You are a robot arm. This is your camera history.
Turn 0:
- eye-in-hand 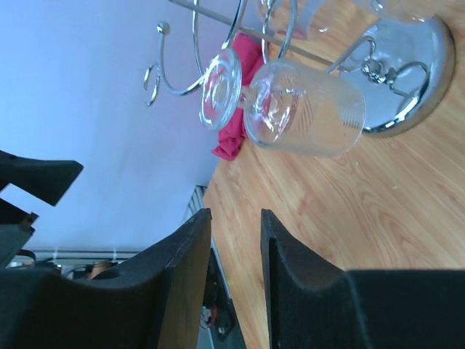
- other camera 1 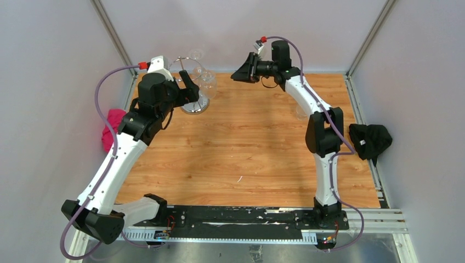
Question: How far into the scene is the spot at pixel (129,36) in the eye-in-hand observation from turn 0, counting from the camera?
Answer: Roughly 61.3cm

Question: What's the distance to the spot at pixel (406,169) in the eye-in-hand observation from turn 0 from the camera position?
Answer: Roughly 33.2cm

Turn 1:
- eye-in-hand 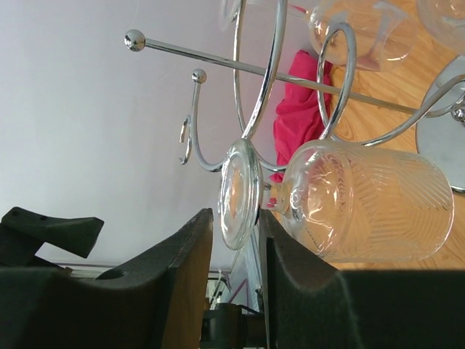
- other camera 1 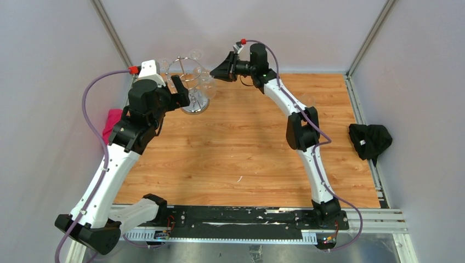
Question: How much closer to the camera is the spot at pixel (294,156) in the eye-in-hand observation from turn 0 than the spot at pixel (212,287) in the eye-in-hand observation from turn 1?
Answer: 44.4cm

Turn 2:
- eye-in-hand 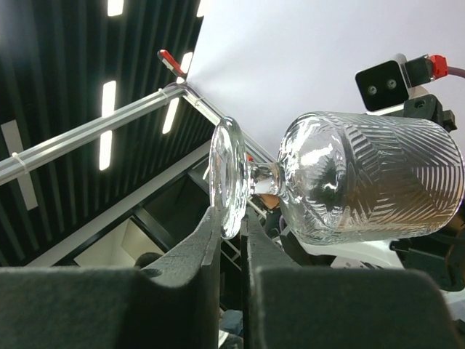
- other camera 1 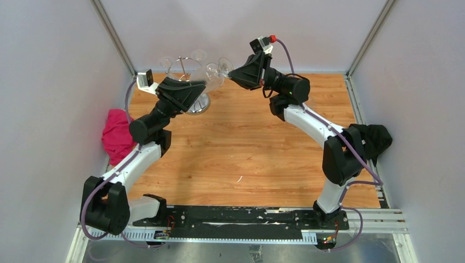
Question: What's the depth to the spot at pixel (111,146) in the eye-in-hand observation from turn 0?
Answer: Roughly 75.4cm

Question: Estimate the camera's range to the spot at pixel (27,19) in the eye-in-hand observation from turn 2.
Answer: Roughly 171.1cm

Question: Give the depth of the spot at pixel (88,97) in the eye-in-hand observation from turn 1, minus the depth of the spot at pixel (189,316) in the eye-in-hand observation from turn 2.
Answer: 56.7cm

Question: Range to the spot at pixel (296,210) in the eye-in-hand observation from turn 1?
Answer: Roughly 15.4cm

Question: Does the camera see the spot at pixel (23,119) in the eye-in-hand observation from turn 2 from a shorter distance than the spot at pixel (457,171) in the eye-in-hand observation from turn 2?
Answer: No

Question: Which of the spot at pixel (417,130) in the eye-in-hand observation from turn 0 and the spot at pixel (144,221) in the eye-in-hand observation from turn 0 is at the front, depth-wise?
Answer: The spot at pixel (417,130) in the eye-in-hand observation from turn 0

